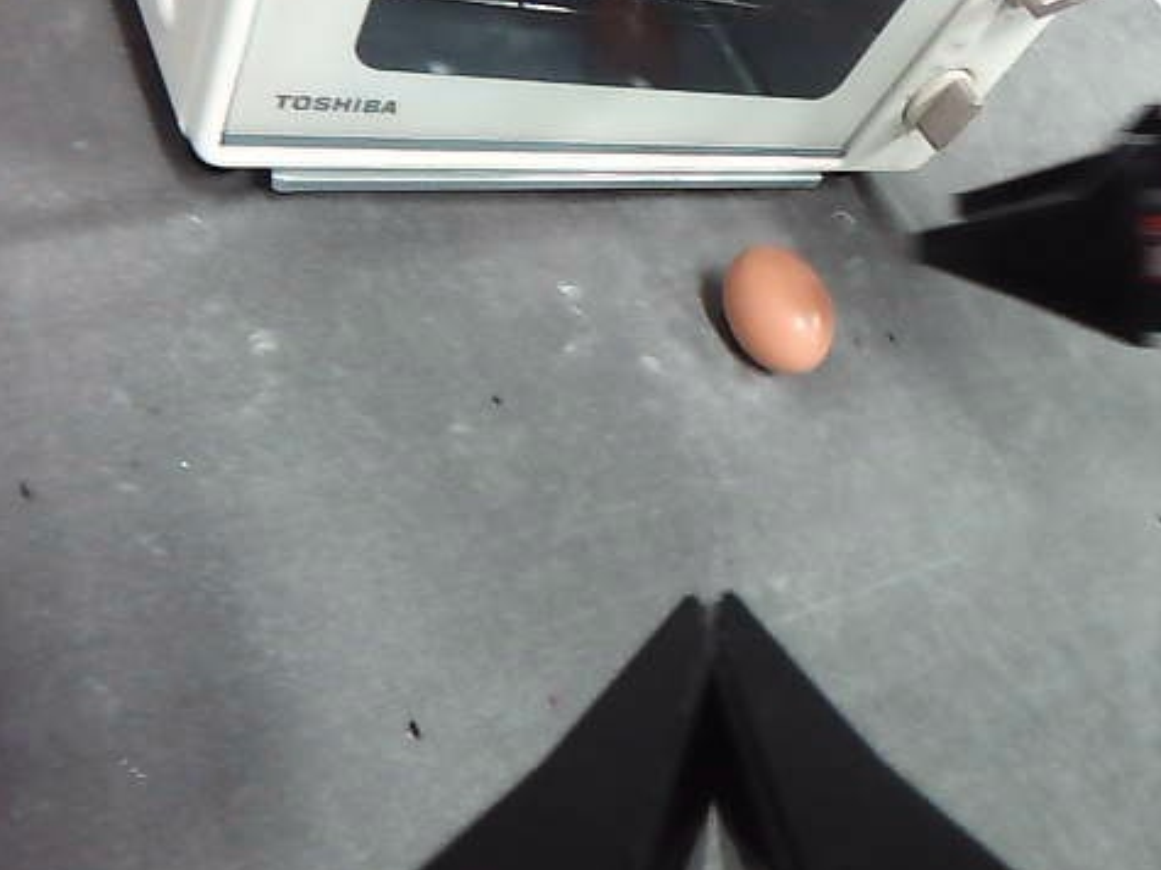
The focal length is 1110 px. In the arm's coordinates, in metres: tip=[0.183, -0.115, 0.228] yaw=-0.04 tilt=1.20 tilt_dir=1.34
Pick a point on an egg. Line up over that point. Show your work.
Egg: at (780, 311)
Where the gripper would land: below the image
Offset right in the image ≈ 0.111 m
Offset up in the image ≈ 0.278 m
Image right, in the arm's axes = (cos(yaw), sin(yaw)) = (cos(-0.04), sin(-0.04)) = (0.999, -0.040)
Image up, in the arm's axes = (-sin(yaw), cos(yaw)) = (0.040, 0.999)
Move = offset right × image right + offset up × image up = 0.111 × (0.999, -0.040) + 0.278 × (0.040, 0.999) = (0.122, 0.273) m
Goal = tip + move = (0.183, -0.115) + (0.122, 0.273) = (0.305, 0.158) m
Distance to move = √(0.122² + 0.273²) = 0.299 m
Lined up before moving (within 0.02 m)? 0.299 ≥ 0.02, so no
